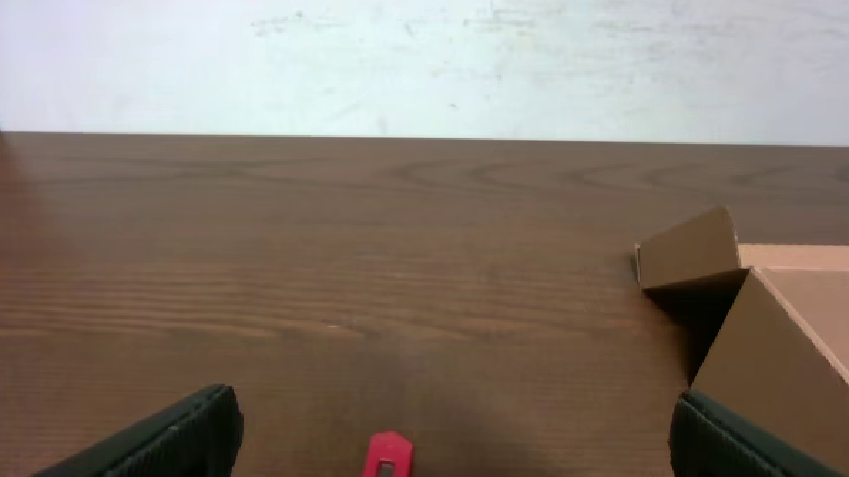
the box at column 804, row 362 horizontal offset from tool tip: 15.6 cm to the right
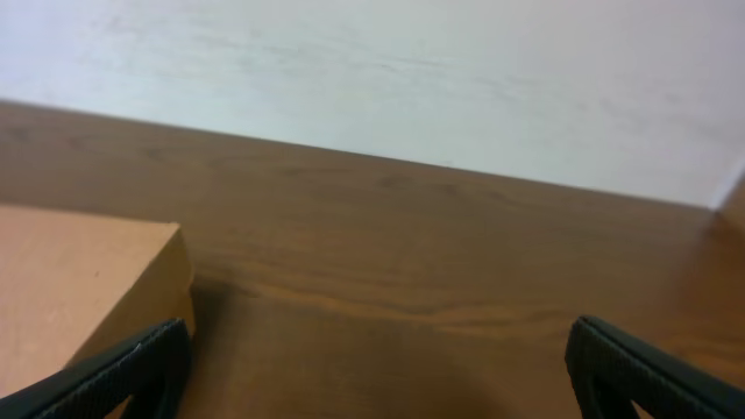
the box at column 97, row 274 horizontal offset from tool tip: 14.0 cm to the left
